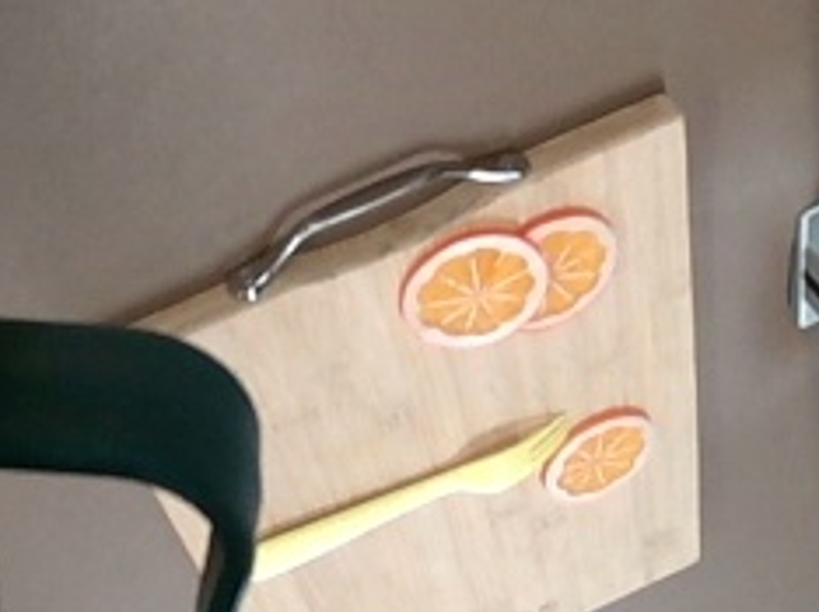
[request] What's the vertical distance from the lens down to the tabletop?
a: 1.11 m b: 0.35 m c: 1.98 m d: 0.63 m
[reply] b: 0.35 m
